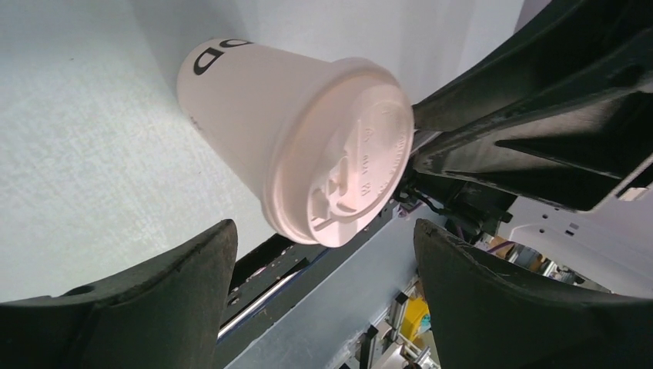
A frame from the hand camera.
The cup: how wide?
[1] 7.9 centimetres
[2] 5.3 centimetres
[1] 7.9 centimetres
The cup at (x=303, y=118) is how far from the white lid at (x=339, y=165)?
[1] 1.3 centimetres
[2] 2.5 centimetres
[2] 2.5 centimetres
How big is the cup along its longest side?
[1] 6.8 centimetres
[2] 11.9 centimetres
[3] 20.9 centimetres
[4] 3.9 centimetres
[2] 11.9 centimetres
